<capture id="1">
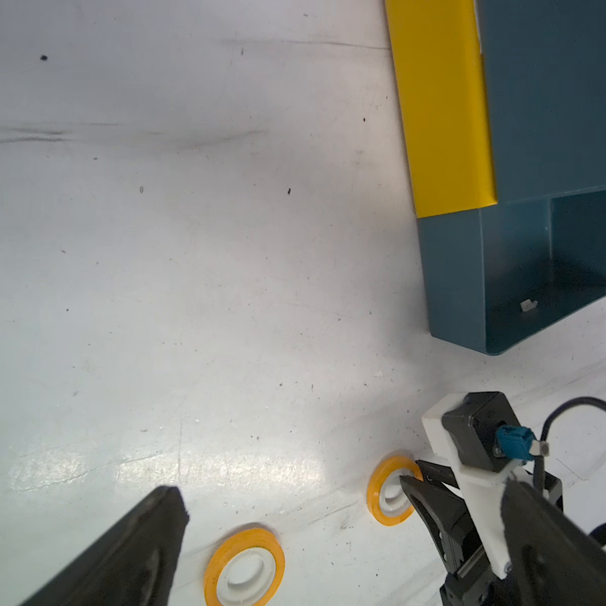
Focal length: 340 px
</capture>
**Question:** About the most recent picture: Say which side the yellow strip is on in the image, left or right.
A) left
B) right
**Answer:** B)

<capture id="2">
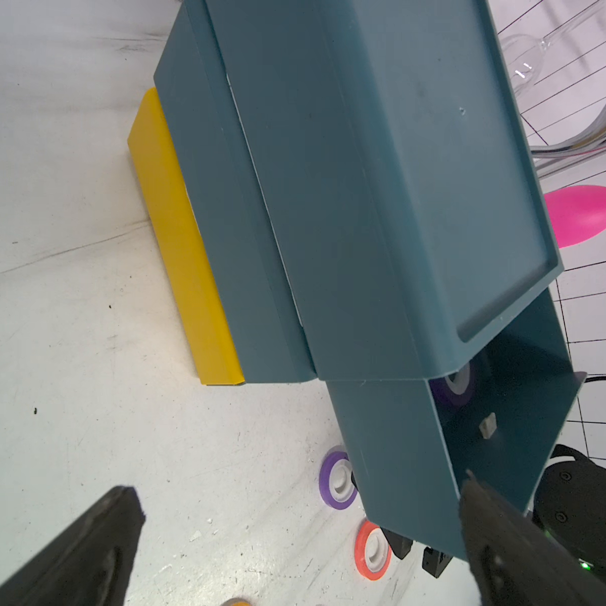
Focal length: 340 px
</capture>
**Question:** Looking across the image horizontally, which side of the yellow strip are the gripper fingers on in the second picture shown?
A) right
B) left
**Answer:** A)

